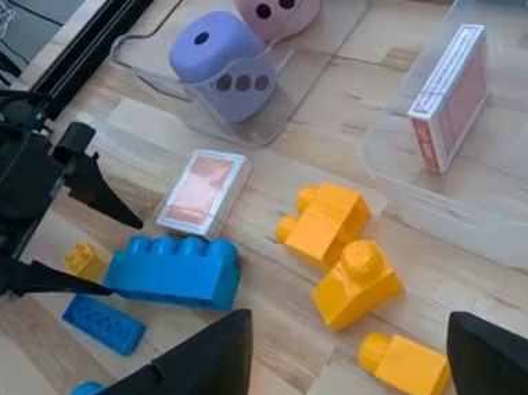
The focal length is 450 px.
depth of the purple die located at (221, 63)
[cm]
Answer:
The purple die located at (221, 63) sits about 42.5cm away.
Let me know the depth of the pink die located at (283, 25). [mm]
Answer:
Looks like 500mm.
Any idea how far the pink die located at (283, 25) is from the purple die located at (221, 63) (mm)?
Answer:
Roughly 119mm in a straight line.
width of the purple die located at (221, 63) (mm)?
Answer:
The purple die located at (221, 63): about 105mm.
